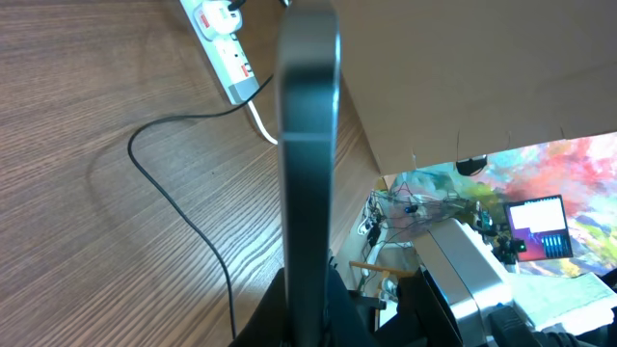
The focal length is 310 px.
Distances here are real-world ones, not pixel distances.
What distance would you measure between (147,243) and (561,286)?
0.381m

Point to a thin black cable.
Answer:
(175,204)

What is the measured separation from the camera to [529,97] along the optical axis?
2.237 feet

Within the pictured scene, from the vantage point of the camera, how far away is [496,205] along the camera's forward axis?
7.217 ft

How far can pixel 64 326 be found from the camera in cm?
29.2

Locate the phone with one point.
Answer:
[308, 145]

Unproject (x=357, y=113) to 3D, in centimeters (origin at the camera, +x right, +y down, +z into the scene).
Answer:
(13.6, -17.3, 88.3)

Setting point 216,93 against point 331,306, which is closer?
point 331,306

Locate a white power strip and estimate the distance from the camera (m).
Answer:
(224, 48), 0.483 m

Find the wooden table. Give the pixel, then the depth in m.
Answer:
(78,222), 0.315 m

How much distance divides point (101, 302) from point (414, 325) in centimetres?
31.5

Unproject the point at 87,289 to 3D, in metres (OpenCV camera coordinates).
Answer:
(-0.224, 0.116, 0.311)

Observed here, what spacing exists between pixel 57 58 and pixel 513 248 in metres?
2.052

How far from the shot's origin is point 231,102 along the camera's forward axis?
0.508 meters

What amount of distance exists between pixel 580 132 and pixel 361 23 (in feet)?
1.796

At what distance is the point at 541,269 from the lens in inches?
90.46

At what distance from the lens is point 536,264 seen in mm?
2299

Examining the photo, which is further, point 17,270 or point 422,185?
point 422,185

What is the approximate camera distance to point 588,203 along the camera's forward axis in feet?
6.645

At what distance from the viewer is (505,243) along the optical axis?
1738 millimetres

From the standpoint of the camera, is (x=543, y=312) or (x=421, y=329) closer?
(x=543, y=312)
